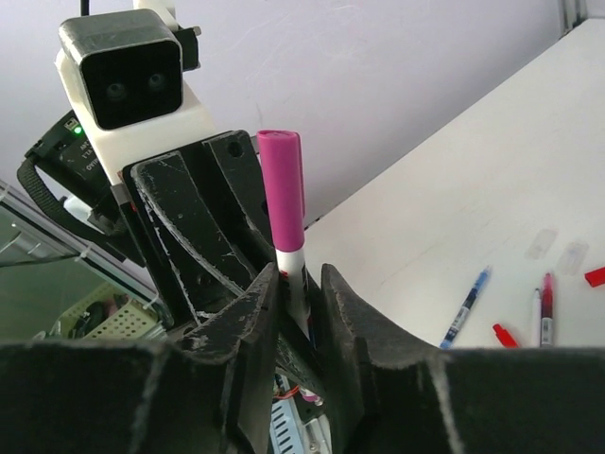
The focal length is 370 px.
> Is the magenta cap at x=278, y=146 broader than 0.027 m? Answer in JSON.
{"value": false}
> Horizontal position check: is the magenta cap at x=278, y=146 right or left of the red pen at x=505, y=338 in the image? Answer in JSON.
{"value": "left"}
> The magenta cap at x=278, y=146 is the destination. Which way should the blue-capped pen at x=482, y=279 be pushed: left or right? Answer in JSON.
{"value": "left"}
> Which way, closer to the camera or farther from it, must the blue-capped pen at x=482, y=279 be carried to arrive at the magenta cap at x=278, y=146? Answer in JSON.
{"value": "closer"}
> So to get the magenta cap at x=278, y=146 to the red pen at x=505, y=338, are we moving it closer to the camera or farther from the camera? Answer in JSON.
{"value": "farther"}
